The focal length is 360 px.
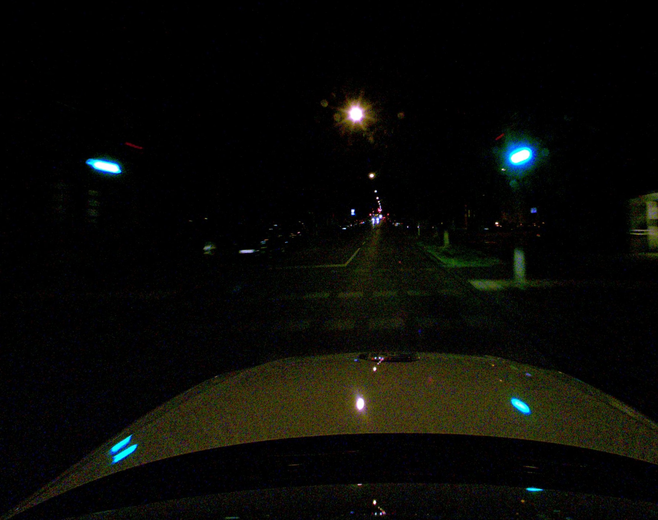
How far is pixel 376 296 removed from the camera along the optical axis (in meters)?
7.20

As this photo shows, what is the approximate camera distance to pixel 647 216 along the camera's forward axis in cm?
1198

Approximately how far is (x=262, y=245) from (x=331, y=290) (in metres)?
7.81

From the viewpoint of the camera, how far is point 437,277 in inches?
352

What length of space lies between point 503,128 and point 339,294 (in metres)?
4.82

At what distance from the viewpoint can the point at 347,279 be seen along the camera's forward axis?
9.33 m

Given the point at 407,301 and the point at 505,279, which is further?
the point at 505,279

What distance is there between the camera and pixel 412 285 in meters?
8.00

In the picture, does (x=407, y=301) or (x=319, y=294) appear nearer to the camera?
(x=407, y=301)

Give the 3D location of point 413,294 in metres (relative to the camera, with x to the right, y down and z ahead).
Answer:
(1.68, 0.68, 7.01)

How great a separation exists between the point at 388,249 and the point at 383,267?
7267mm

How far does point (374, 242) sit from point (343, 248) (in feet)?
17.0

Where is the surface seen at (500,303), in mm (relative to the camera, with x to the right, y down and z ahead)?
(2922, 767, 5880)

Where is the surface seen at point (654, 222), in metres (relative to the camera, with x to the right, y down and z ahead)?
(12.46, -1.31, 11.98)

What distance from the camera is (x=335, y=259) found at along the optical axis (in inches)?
568

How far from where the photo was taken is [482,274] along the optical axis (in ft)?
28.7

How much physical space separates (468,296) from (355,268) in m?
5.17

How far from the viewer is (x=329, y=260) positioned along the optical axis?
14160mm

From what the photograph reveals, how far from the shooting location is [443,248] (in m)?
15.9

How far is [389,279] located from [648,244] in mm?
11161
